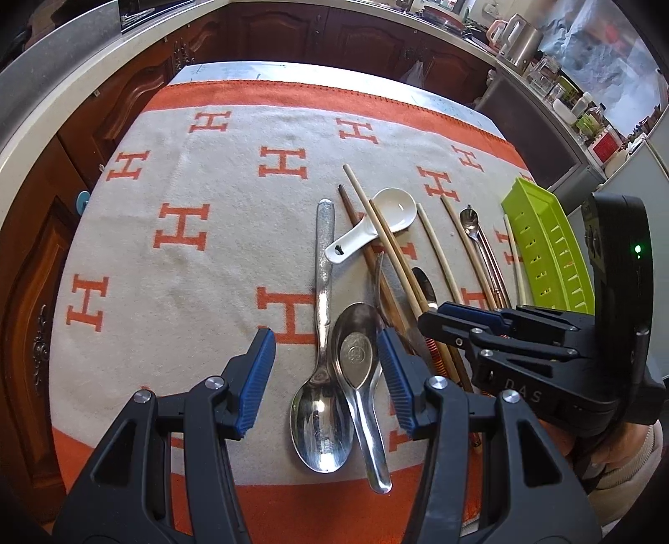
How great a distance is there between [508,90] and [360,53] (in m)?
0.62

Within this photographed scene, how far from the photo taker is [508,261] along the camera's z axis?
24.3 centimetres

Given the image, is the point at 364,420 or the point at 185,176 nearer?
the point at 364,420

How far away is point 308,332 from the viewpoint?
171 mm

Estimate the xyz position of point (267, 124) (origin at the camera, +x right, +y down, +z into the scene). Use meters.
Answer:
(-0.068, -0.157, 0.256)

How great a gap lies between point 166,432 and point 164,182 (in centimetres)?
21.5

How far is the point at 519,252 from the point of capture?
0.26m

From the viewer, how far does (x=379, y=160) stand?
26.3cm

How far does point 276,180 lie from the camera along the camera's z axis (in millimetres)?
221

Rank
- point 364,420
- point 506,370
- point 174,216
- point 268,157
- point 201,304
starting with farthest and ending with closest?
point 268,157 → point 174,216 → point 201,304 → point 364,420 → point 506,370

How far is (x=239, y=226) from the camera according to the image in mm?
195

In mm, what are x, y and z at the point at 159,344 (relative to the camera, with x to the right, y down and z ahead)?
(-116, 56, 143)

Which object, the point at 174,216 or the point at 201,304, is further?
the point at 174,216

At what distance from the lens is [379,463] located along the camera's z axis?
0.398 ft

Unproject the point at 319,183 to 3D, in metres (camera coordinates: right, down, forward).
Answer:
(-0.008, -0.073, 0.229)

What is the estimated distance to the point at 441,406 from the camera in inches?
2.45

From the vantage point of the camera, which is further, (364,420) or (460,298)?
(460,298)

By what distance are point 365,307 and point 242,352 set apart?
9.1 cm

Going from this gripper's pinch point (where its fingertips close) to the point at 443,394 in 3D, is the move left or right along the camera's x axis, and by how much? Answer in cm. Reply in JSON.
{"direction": "right", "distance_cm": 3.6}

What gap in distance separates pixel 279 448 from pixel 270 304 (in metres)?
0.10

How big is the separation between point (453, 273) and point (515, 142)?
0.88 m

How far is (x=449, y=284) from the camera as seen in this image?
21.0 centimetres

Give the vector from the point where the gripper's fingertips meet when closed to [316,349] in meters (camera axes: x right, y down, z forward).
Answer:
(-0.007, 0.024, 0.036)

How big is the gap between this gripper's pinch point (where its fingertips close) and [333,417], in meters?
0.06

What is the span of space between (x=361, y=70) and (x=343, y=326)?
3.387 ft

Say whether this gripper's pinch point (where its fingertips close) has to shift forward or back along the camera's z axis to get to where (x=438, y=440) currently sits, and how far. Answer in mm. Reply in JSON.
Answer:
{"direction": "back", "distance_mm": 81}

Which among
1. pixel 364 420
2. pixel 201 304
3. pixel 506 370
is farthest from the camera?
pixel 201 304
